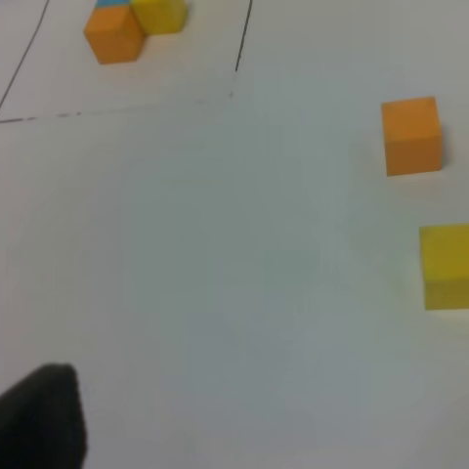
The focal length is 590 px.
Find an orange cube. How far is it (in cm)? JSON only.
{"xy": [410, 134], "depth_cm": 42.9}
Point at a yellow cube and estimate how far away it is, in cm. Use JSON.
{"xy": [455, 265], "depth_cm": 35.8}
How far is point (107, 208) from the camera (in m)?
0.497
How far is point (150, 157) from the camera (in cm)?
52.5
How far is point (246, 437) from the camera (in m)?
0.357
